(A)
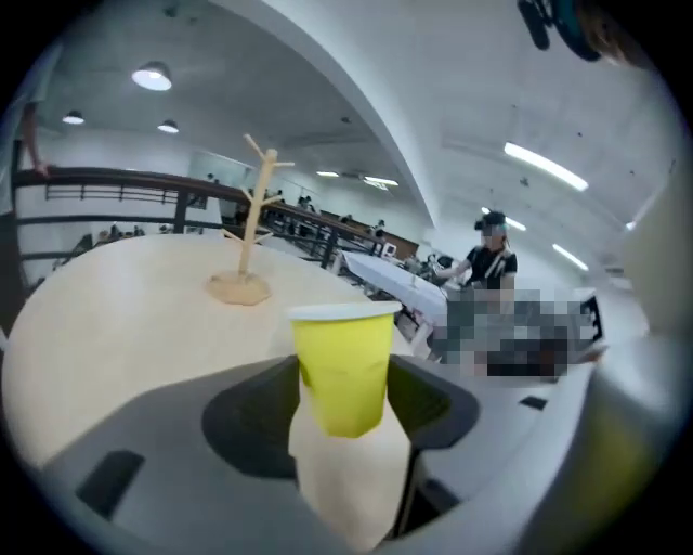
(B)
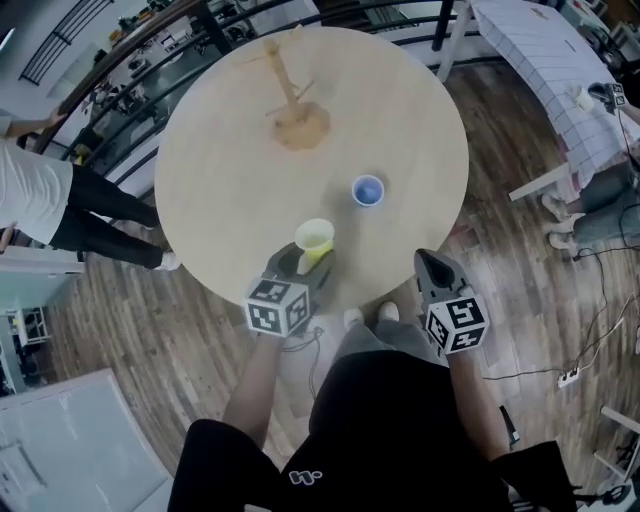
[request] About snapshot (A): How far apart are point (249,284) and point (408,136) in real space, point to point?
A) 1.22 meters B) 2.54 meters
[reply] B)
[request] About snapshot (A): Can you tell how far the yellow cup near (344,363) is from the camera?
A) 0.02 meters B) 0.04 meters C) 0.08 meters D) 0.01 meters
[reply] C)
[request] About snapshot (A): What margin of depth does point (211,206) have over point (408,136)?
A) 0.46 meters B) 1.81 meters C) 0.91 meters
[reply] B)
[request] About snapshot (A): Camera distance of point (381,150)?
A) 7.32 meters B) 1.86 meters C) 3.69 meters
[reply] C)
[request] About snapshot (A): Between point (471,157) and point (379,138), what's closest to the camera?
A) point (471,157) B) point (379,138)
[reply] B)
